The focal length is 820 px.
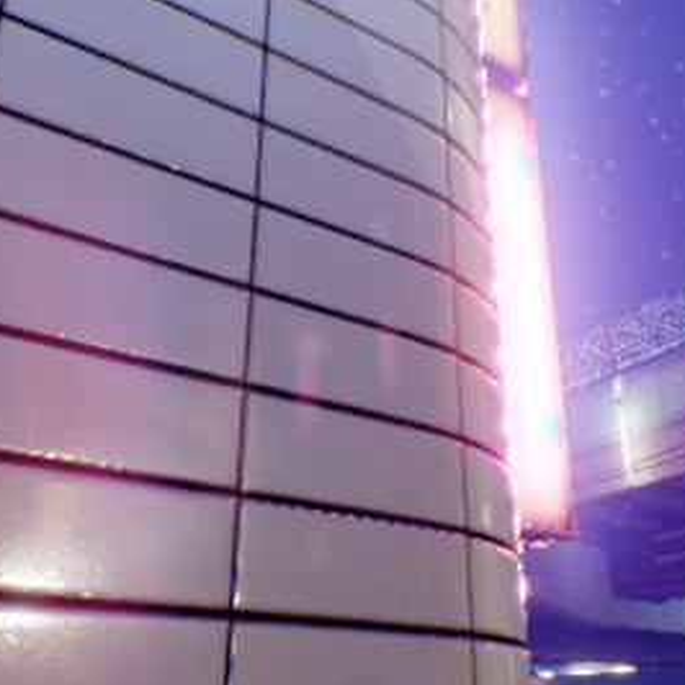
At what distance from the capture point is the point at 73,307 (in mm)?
1904

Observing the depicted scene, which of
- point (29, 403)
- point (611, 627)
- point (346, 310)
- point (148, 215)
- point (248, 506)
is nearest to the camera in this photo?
point (29, 403)

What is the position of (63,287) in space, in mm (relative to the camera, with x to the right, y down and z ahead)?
(-643, -124, 1908)

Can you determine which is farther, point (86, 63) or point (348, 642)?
point (86, 63)

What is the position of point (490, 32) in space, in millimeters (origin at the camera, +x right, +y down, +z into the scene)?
(1152, -2403, 6475)

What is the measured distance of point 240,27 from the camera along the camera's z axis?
2526mm

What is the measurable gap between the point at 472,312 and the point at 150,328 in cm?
114

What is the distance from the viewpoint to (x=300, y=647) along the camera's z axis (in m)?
1.90

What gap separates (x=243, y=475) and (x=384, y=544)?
43 centimetres

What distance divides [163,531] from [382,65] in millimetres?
1774

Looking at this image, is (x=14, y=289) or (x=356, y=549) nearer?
(x=14, y=289)

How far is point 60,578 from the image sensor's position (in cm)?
167

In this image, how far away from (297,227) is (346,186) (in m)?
0.26

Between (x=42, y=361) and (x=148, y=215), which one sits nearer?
(x=42, y=361)

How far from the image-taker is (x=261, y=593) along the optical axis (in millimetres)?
1897

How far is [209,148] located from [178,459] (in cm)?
89

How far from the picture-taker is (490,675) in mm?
2215

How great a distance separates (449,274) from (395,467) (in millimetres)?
730

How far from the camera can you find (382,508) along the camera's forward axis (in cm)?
217

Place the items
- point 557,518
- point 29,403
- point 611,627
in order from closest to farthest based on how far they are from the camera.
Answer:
point 29,403 < point 557,518 < point 611,627

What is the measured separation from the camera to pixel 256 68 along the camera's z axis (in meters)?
2.50

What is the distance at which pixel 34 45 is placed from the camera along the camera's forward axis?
2.11m

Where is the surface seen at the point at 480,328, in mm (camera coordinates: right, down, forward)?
(456, -42, 2729)
